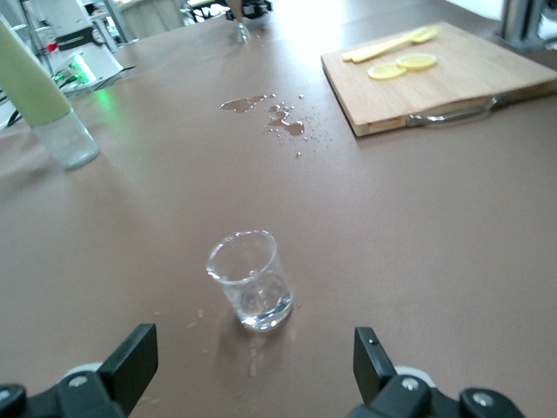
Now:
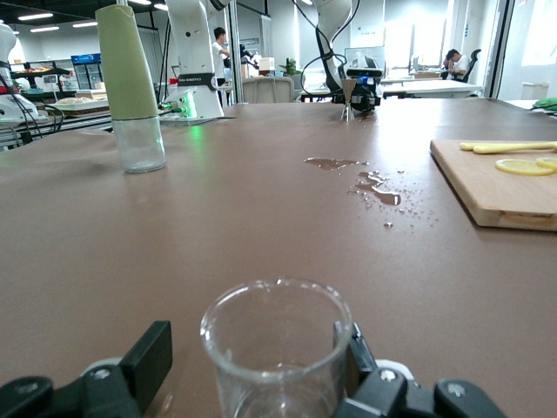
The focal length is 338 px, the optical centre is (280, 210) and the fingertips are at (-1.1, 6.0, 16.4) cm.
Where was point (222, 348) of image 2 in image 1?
[220, 276]
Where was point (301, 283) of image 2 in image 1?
[247, 231]
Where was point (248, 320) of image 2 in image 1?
[226, 258]
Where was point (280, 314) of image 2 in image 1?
[242, 249]
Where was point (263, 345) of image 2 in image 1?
[239, 267]
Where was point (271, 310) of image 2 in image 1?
[237, 249]
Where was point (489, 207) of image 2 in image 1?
[361, 122]
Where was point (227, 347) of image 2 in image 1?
[222, 275]
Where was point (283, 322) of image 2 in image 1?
[245, 252]
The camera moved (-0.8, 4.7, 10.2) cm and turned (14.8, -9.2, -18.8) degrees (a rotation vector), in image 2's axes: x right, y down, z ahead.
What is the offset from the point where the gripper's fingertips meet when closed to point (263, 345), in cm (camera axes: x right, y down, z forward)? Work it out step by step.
In image 1: (239, 267)
Lens distortion: small
Corrected for the turn = (239, 267) rotated by (-14.8, 9.2, 18.8) degrees = (260, 352)
Parallax in y = 352 - 345 = 7 px, too small to triangulate
Estimated depth: about 15.9 cm
Right of the camera = (x - centre x) * depth / focal length = (263 - 280) * 15.9 / 338 = -0.8 cm
Down from the camera = (y - centre y) * depth / focal length = (345 - 210) * 15.9 / 338 = 6.4 cm
Offset = (right, down, depth) - fingertips = (-0.8, 6.4, 15.9) - (-1.1, 6.0, 16.4) = (0.3, 0.4, -0.5) cm
Between the fingers? yes
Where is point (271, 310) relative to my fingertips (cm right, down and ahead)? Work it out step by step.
In image 1: (237, 249)
Lens distortion: small
Corrected for the turn = (237, 249) rotated by (-14.8, 9.2, 18.8) degrees = (264, 332)
Parallax in y = 332 - 310 = 22 px
Pixels from centre = 332 - 210 = 122 px
Depth = (focal length * move down - pixels from centre * move ahead) / parallax = (338 * 4.7 - 122 * 10.2) / 22 = (1588.6 - 1244.4) / 22 = 344.2 / 22 = 15.6 cm
Right of the camera = (x - centre x) * depth / focal length = (271 - 280) * 15.6 / 338 = -0.4 cm
Down from the camera = (y - centre y) * depth / focal length = (310 - 210) * 15.6 / 338 = 4.6 cm
Offset = (right, down, depth) - fingertips = (-0.4, 4.6, 15.6) - (-1.1, 6.0, 16.4) = (0.7, -1.4, -0.8) cm
Between the fingers? maybe
